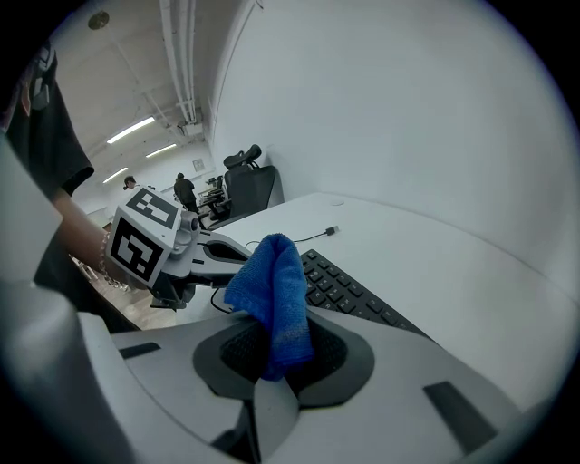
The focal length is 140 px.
**Question:** For this image, determine the depth of point (214, 212).
**Answer:** about 155.8 cm

**Question:** What's the depth of the cloth @ (271, 285) in this frame?
**Answer:** about 9.9 cm

**Question:** Could you estimate how far point (406, 213) is from the camera?
**Answer:** about 28.7 cm

**Question:** How far away from the viewer does point (309, 345) sit?
**Answer:** about 7.0 cm

**Question:** Identify whichever of point (229, 145) and point (351, 284) lies farther from the camera.
**Answer:** point (229, 145)

**Question:** Determine whether point (380, 163) or point (253, 207) is closer to the camera.
**Answer:** point (380, 163)

